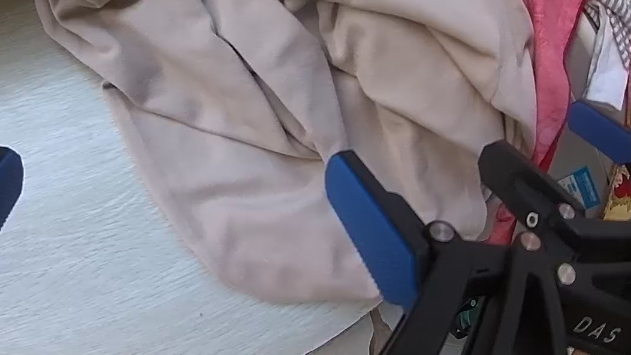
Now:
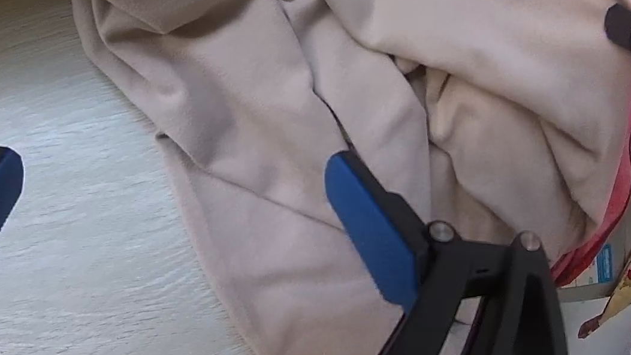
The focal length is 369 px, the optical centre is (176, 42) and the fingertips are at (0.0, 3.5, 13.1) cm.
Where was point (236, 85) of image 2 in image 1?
[156, 38]
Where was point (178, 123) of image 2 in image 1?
[115, 70]
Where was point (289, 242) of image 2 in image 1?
[217, 161]
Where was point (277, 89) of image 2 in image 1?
[185, 35]
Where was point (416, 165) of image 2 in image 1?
[315, 82]
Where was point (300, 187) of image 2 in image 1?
[220, 115]
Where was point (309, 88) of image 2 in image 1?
[211, 31]
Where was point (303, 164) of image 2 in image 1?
[216, 93]
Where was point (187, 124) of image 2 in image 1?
[122, 70]
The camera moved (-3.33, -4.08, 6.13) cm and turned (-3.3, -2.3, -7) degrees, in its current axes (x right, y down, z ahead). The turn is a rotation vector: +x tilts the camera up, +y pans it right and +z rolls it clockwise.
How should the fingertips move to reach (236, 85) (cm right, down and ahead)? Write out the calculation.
Same point in image 1: (156, 38)
Lens distortion: small
With the camera's turn undone = (156, 38) rotated by (3.3, 2.3, 7) degrees = (173, 15)
Shift in y = 15 − 85 = -70 px
Pixels from centre = 15 − 42 = -27 px
Depth = (focal length × move down − pixels from centre × move ahead) ÷ shift = (369 × (-4.08) − (-27) × 6.13) ÷ (-70) = (-1505.52 − (-165.51)) ÷ (-70) = -1340.01 ÷ (-70) = 19.1 cm
Right of the camera = (x − centre x) × depth ÷ focal length = (236 − 176) × 19.1 ÷ 369 = 3.1 cm
Down from the camera = (y − centre y) × depth ÷ focal length = (85 − 42) × 19.1 ÷ 369 = 2.2 cm
From the fingertips = (right, down, depth) − fingertips = (3.1, 2.2, 19.1) − (0.0, 3.5, 13.1) = (3.1, -1.3, 6.0) cm
Would closing now pinch that exact spot? no
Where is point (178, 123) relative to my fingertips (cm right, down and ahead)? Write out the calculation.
Same point in image 1: (115, 70)
Lens distortion: small
With the camera's turn undone = (115, 70) rotated by (3.3, 2.3, 7) degrees = (129, 42)
Shift in y = 42 − 123 = -81 px
Pixels from centre = 42 − 42 = 0 px
Depth = (focal length × move down − pixels from centre × move ahead) ÷ shift = (369 × (-4.08) − 0 × 6.13) ÷ (-81) = (-1505.52 − 0) ÷ (-81) = -1505.52 ÷ (-81) = 18.6 cm
Right of the camera = (x − centre x) × depth ÷ focal length = (178 − 176) × 18.6 ÷ 369 = 0.1 cm
Down from the camera = (y − centre y) × depth ÷ focal length = (123 − 42) × 18.6 ÷ 369 = 4.1 cm
From the fingertips = (right, down, depth) − fingertips = (0.1, 4.1, 18.6) − (0.0, 3.5, 13.1) = (0.1, 0.6, 5.5) cm
Would closing now pinch that exact spot? no
